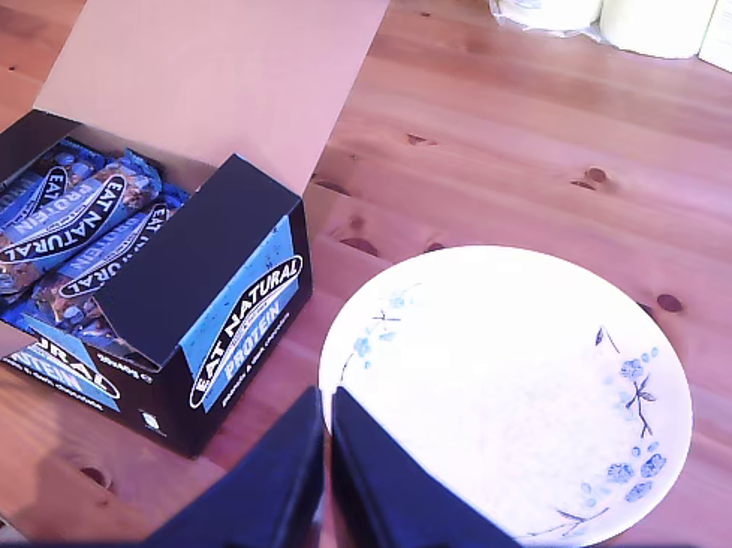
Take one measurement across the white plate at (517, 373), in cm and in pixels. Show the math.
Real size ~ 19.1 cm
Opposite edges: (362, 288), (674, 480)
Size in pixels = sqrt((674 - 362)**2 + (480 - 288)**2) = 366 px
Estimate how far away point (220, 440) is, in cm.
39.7
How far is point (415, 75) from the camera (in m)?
0.647
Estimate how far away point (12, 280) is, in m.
0.409
